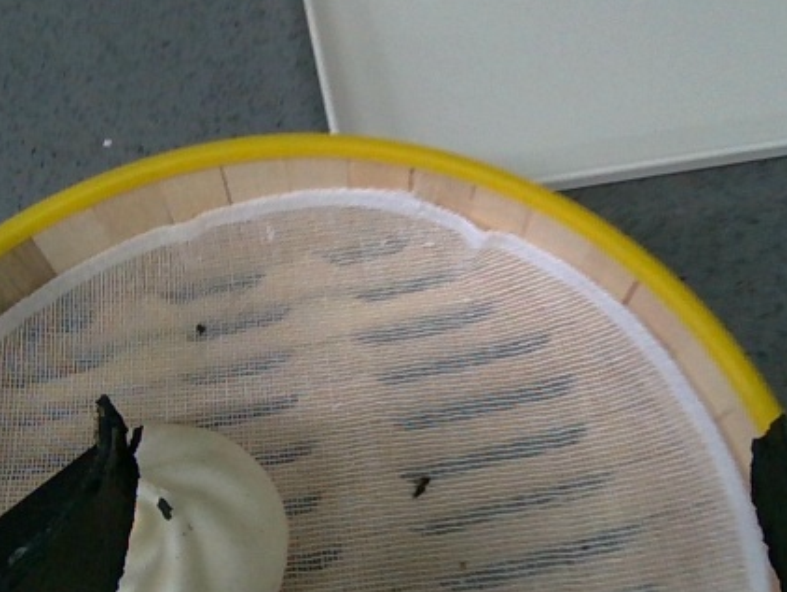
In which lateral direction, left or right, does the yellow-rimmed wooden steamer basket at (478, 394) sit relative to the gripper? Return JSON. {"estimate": "right"}
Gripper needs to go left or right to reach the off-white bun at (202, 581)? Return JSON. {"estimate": "left"}
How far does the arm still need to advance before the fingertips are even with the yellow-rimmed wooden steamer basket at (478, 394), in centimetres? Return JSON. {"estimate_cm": 8.6}
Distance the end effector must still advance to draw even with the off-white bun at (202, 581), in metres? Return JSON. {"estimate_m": 0.023}
